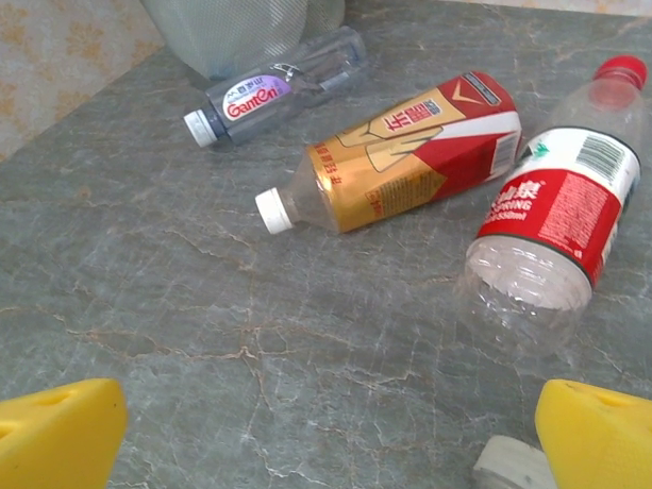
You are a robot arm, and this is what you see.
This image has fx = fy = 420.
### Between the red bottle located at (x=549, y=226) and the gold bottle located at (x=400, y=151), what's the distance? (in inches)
3.9

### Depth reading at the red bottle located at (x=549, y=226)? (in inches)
8.1

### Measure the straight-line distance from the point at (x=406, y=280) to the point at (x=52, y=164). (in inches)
16.8

